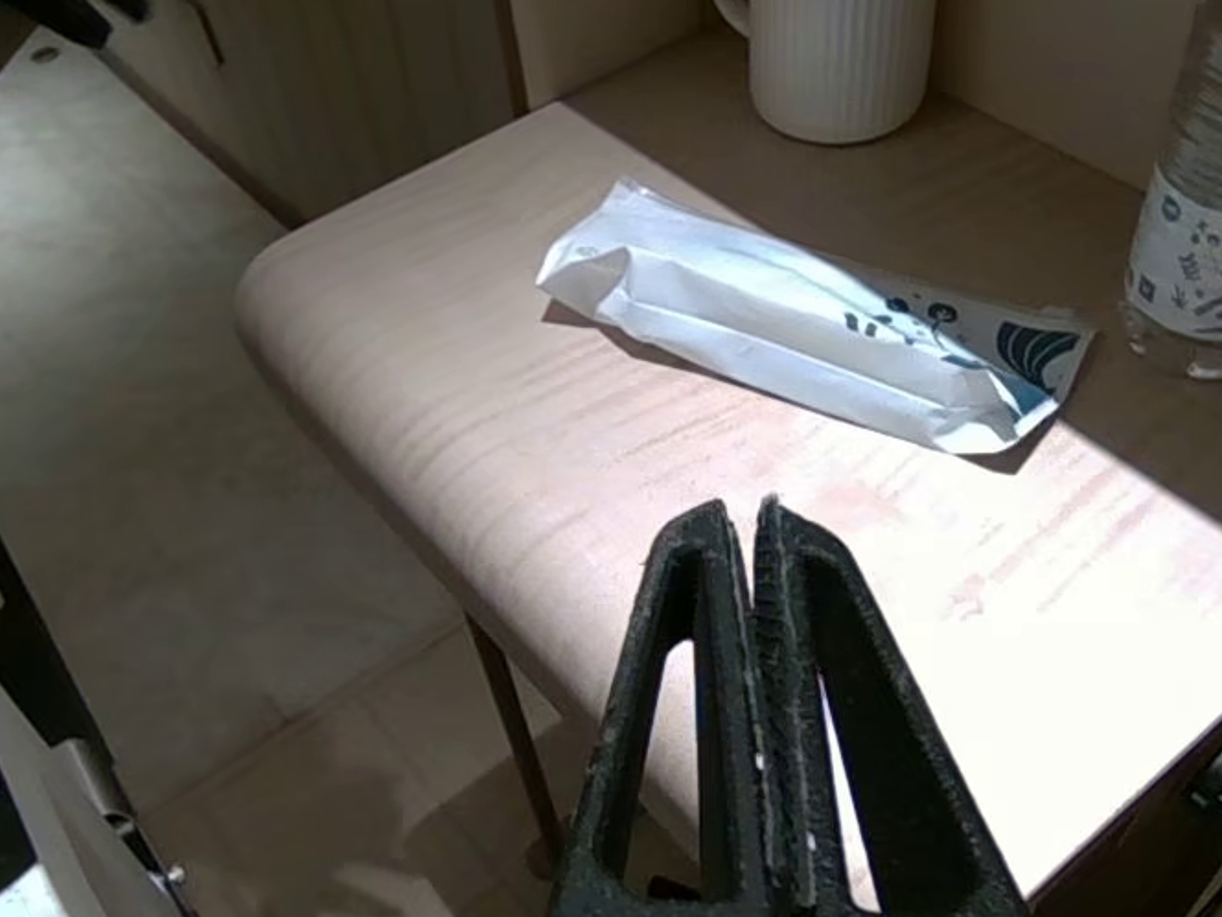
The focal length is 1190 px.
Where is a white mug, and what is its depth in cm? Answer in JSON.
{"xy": [830, 13], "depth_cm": 56.0}
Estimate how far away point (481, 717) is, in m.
1.435
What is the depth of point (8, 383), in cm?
202.6
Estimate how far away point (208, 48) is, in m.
1.939
